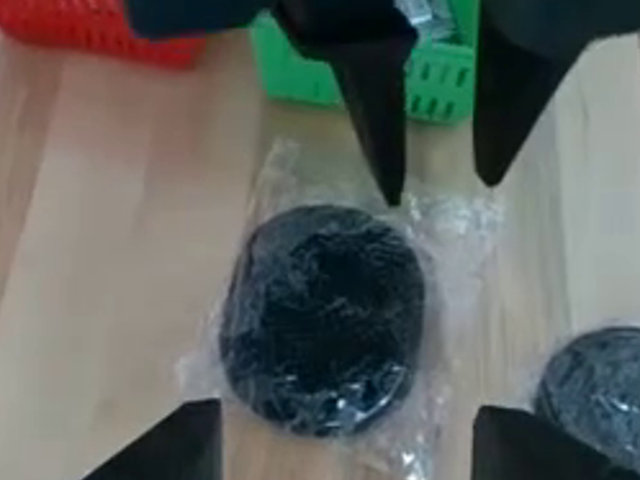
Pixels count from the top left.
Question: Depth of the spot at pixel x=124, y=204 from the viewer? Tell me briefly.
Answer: Its depth is about 13.3 inches.

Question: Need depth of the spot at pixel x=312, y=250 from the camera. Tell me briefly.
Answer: 13.0 inches, roughly.

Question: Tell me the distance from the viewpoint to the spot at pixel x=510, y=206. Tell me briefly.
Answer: Maybe 13.9 inches.

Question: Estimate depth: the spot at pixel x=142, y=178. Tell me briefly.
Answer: 13.6 inches, roughly.

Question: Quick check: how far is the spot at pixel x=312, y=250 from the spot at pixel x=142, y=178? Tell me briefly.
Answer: About 3.1 inches apart.

